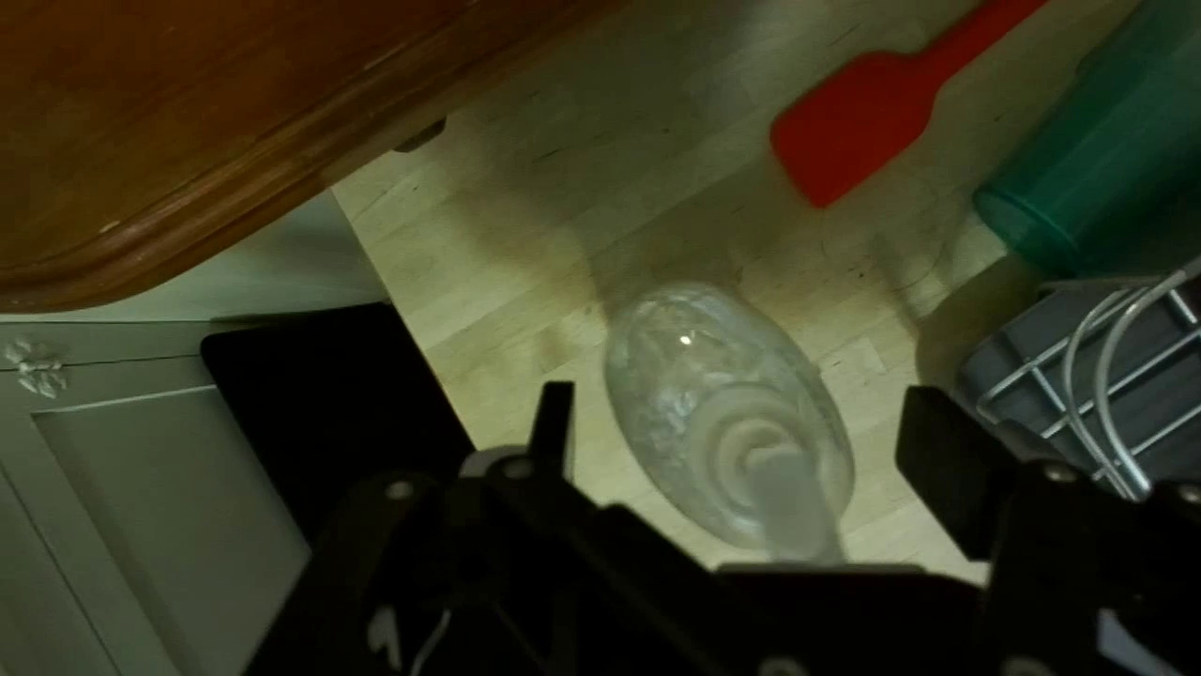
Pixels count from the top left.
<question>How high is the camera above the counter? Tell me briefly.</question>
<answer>It's 15.6 inches up.</answer>
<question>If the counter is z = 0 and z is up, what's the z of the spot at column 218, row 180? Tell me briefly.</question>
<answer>Its height is 6.1 inches.</answer>
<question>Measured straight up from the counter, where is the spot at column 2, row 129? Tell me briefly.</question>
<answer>It's 6.4 inches up.</answer>
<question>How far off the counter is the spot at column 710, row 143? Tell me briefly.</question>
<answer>It's 0.0 inches up.</answer>
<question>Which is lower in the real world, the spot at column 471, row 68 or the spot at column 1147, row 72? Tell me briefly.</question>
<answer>It's the spot at column 1147, row 72.</answer>
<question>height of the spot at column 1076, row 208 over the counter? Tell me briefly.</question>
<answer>It's 2.2 inches up.</answer>
